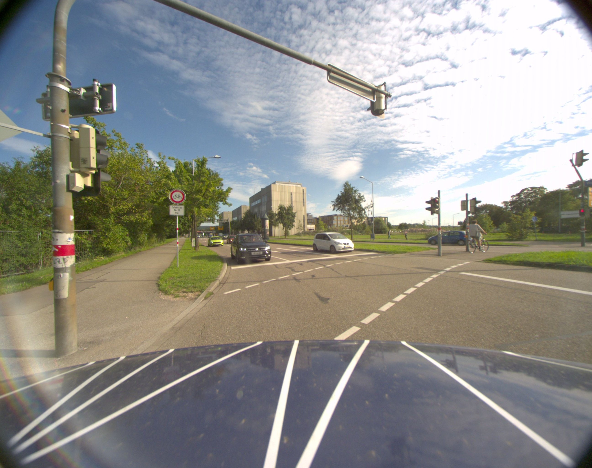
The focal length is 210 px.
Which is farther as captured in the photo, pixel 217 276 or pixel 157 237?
pixel 157 237

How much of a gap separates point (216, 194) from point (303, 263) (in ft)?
30.1

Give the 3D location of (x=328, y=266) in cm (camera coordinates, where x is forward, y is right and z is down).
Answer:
(988, 148, 144)

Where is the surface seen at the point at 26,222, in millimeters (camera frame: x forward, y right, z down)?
(9125, -11884, -618)

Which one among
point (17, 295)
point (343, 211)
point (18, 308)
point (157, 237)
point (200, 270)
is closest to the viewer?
point (18, 308)

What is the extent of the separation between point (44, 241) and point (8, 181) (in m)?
2.90

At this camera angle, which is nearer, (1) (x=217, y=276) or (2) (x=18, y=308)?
(2) (x=18, y=308)

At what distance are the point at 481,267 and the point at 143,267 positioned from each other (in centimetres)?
1538

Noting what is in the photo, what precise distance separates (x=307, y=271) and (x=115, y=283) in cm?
697

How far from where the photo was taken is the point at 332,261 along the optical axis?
11.2 meters

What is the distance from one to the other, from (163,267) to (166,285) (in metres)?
4.75

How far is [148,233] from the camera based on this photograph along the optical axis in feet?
74.6

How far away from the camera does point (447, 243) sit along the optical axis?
70.0ft

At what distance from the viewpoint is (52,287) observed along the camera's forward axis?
22.4 ft

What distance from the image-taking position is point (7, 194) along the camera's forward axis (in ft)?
28.4

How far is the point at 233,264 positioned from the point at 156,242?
82.8 feet

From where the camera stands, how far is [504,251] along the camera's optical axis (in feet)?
45.9

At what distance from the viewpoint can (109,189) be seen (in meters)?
12.2

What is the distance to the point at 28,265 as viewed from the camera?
9.15 metres

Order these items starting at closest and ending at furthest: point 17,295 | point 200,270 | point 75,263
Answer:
point 17,295 < point 200,270 < point 75,263

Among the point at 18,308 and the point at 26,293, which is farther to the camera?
the point at 26,293

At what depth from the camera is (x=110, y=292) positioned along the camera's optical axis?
20.1ft

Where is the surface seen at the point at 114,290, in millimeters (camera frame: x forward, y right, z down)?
(6391, -5625, 1652)
